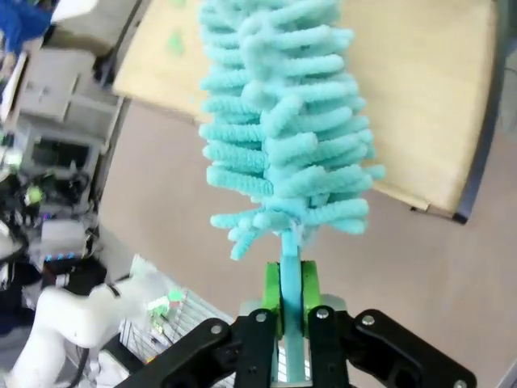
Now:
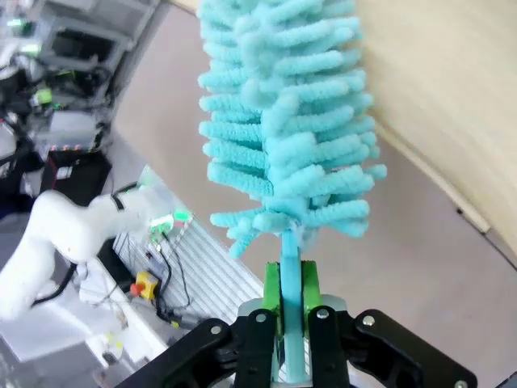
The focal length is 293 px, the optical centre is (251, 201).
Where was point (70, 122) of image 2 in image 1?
[60, 230]
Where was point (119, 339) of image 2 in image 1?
out of view
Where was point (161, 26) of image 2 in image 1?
[126, 125]
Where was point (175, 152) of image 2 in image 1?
[157, 235]
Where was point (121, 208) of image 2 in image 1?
[117, 294]
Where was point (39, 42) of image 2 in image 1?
[19, 153]
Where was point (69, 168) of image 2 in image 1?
[66, 276]
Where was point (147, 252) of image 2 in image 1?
[152, 337]
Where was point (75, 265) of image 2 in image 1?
[84, 354]
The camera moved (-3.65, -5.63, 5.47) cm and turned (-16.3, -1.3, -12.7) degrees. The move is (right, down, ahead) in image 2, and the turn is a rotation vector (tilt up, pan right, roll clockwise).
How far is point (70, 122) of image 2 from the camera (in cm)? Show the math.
Match in image 1: (60, 230)
Lens distortion: too large to triangulate
Depth: about 178.3 cm
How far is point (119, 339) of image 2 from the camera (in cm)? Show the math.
Match in image 1: out of view, so can't triangulate
Depth: about 91.2 cm
